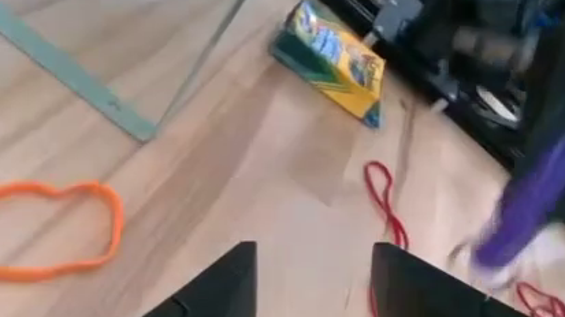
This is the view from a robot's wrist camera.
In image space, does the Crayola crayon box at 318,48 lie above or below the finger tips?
above
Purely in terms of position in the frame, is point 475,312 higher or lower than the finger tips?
lower
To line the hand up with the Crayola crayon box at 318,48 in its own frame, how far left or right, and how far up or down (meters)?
0.022 meters to the right / 0.039 meters up
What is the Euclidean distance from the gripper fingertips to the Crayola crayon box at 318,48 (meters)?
0.291 meters
